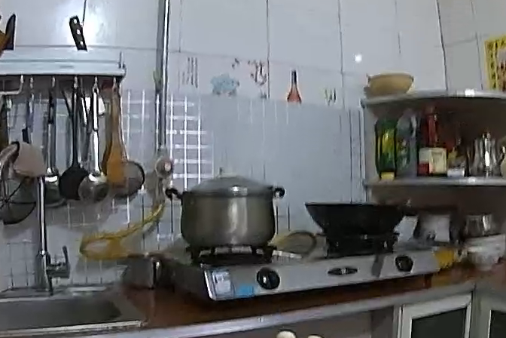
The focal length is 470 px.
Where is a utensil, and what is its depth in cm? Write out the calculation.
Pixel: (227, 210)
Endpoints: (225, 176), (227, 246)
Size in the image = sqrt((227 - 225)^2 + (246 - 176)^2) = 70 px
True size: about 17.3 cm
Distance = focal length * true size / size in the image = 470 * 17.3 / 70 = 116.2 cm
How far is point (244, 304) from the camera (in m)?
1.029
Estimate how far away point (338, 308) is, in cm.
104.2
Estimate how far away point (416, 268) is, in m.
1.245
